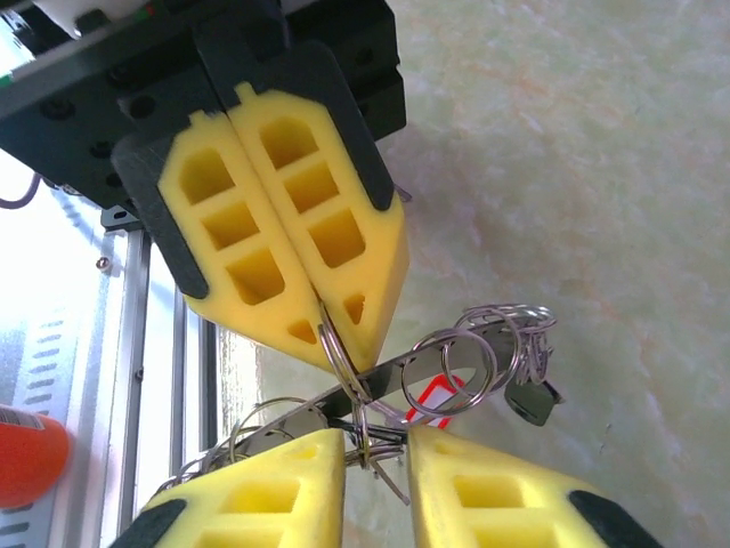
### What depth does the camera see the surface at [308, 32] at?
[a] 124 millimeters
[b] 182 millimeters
[a] 124 millimeters

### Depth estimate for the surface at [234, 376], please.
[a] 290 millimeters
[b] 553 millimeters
[a] 290 millimeters

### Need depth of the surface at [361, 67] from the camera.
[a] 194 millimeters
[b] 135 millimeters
[b] 135 millimeters

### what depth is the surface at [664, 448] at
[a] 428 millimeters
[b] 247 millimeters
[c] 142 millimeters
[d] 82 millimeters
[b] 247 millimeters

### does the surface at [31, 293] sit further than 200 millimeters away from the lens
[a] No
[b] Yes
[b] Yes

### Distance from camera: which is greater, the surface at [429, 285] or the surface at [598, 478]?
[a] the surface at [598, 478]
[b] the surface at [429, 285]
[b] the surface at [429, 285]

